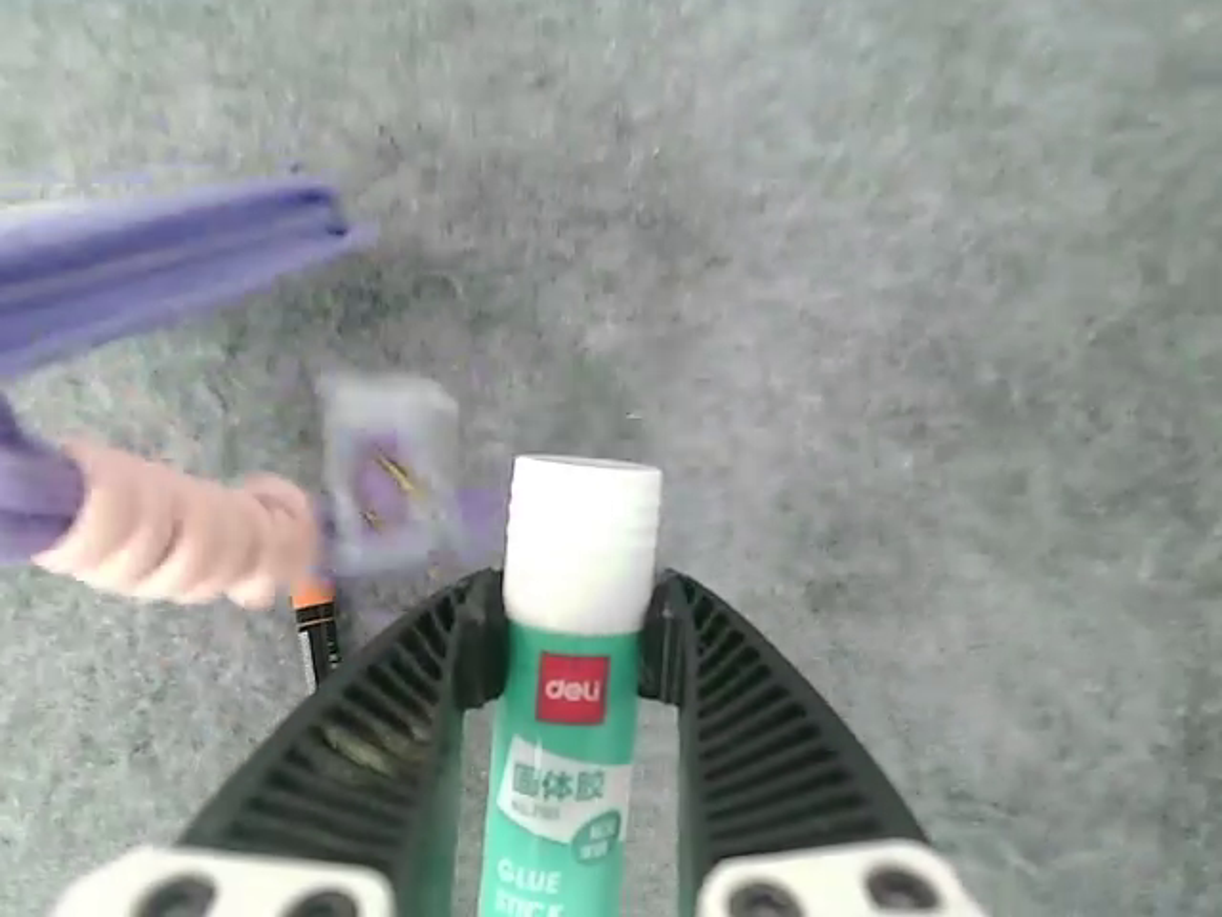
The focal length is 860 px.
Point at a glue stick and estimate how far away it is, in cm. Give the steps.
Pixel: (577, 545)
Endpoints: (506, 685), (634, 696)
Span in the image = sqrt((634 - 506)^2 + (696 - 685)^2) = 128 px
Actual span ≈ 1.8 cm
Depth = focal length * actual span / span in the image = 860 * 1.8 / 128 = 12.1 cm
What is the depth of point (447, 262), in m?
0.266
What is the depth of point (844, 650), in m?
0.227
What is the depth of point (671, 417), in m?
0.245
